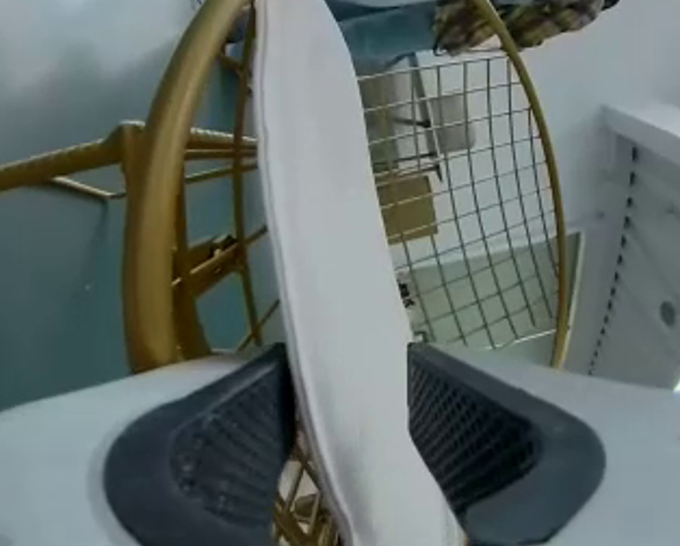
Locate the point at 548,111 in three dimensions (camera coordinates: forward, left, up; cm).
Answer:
(205.9, -164.4, 117.6)

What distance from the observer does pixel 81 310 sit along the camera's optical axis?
44.0 centimetres

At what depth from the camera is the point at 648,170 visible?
1.967m

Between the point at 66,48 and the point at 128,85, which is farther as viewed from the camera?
the point at 128,85

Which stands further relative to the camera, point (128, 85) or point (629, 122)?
point (629, 122)

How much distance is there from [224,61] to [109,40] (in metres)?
0.545

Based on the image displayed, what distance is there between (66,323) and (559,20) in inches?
56.01

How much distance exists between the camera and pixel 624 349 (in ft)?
9.523

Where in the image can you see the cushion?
(312, 183)

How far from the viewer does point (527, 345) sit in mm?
3755

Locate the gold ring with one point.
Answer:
[159,183]

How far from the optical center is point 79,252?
0.442 meters

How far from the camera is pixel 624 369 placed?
2.933 m

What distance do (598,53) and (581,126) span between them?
1.997 feet

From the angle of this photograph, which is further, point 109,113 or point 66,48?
point 109,113

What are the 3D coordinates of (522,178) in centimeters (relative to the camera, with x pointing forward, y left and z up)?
(240.9, -152.1, 72.1)

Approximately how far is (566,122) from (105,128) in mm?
2903

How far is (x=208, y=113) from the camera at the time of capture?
87.8 centimetres

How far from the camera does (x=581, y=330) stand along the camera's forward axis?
11.376 ft
